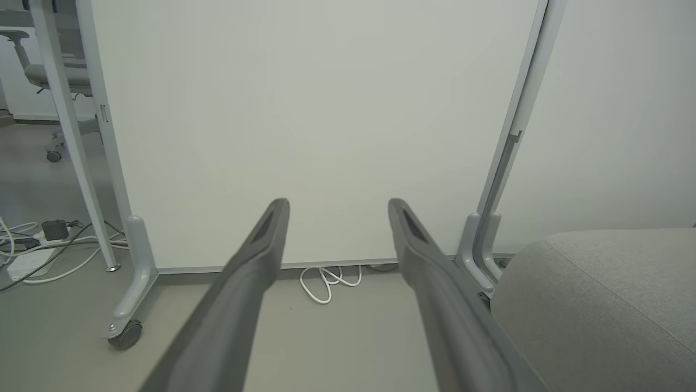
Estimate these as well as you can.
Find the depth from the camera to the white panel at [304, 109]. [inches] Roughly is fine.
approximately 25 inches

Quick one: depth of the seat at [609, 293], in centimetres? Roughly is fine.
approximately 41 centimetres

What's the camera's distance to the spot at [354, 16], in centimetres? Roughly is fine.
approximately 57 centimetres

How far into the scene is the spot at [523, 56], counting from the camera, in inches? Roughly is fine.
approximately 26 inches

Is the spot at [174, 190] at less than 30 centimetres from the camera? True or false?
false

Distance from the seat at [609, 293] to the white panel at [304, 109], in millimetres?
approximately 668 millimetres

